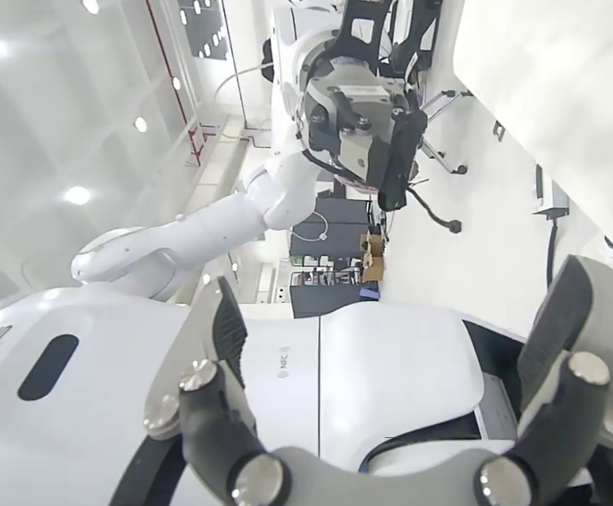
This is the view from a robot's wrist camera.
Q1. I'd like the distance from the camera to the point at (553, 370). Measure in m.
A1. Approx. 0.065 m.

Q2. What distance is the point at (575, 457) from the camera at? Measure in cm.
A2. Approx. 5.0 cm.

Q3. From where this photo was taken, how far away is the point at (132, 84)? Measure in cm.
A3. Approx. 611.6 cm.

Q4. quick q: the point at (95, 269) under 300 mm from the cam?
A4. Nope.

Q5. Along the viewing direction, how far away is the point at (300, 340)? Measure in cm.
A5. Approx. 42.8 cm.

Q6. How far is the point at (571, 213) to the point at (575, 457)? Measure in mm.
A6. Approx. 1360 mm.

